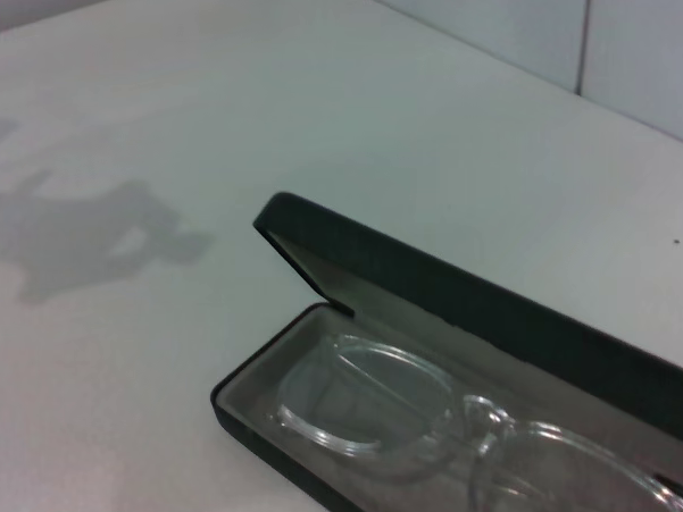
Estimate depth: the dark lid at (458, 293).
1) 341 millimetres 2) 195 millimetres 3) 112 millimetres
-> 2
I'm trying to figure out if the spot at (105, 464) or the spot at (125, 141) is closer to the camera. Which?
1) the spot at (125, 141) 2) the spot at (105, 464)
-> 2
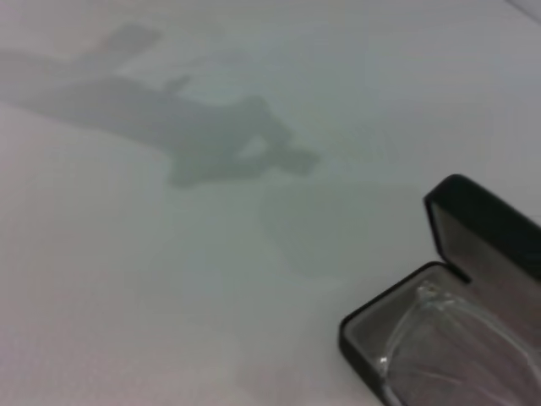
Estimate depth: the raised lid at (485, 223).
1) 122 millimetres 2) 184 millimetres
-> 2
I'm trying to figure out if the spot at (126, 162) or the spot at (325, 236) is closer to the camera. Which?
1) the spot at (325, 236) 2) the spot at (126, 162)
-> 1
